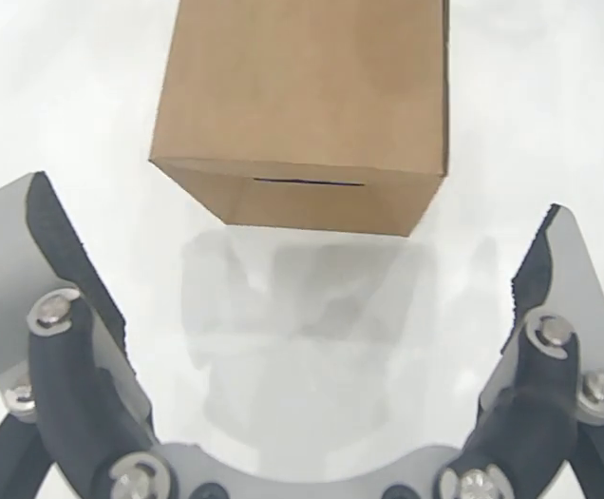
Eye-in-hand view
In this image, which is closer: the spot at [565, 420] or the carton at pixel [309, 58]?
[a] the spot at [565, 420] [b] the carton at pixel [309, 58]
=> [a]
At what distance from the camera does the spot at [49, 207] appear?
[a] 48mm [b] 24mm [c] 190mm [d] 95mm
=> [d]
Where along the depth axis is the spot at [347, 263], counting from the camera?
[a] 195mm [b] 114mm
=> [a]
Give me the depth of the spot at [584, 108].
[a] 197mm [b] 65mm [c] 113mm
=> [a]
